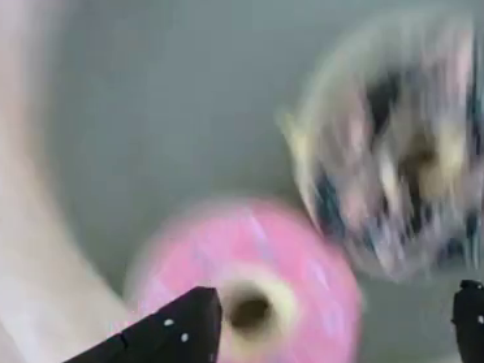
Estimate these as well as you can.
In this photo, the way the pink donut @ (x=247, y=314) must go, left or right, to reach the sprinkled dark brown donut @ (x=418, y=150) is right.
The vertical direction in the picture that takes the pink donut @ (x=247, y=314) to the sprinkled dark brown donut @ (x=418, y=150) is up.
